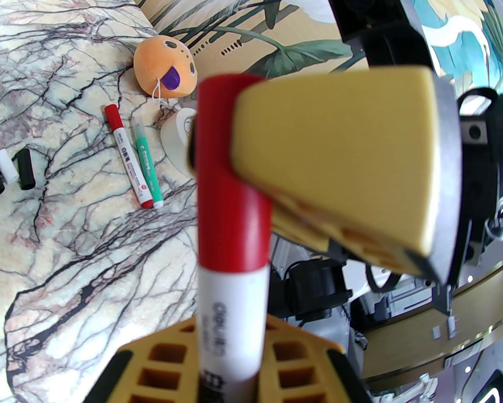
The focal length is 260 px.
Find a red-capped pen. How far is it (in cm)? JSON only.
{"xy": [231, 244], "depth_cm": 4.8}
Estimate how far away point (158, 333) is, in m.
0.07
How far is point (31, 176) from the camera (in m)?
0.19
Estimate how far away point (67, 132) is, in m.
0.25
